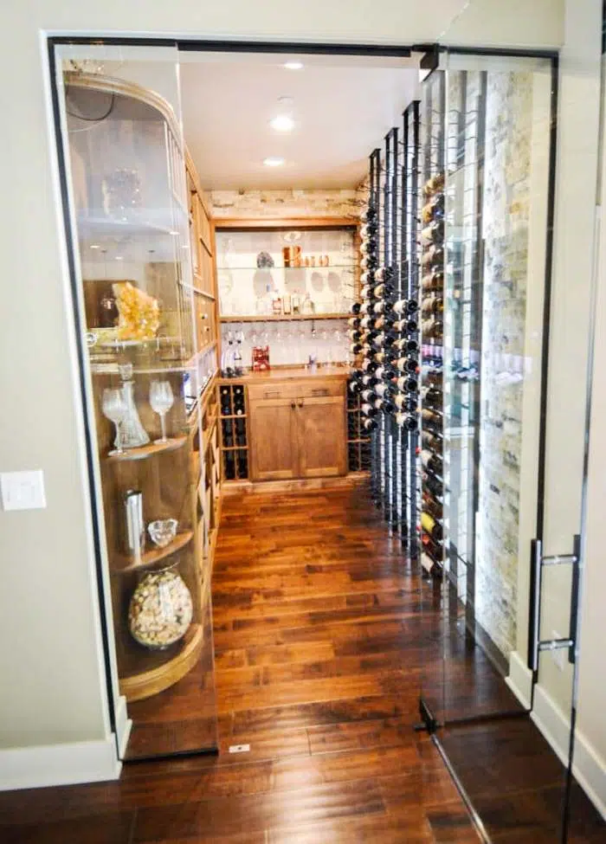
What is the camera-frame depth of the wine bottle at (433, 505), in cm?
268.9
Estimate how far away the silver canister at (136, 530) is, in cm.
223.2
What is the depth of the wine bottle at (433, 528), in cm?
272.5
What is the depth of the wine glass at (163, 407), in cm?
231.8
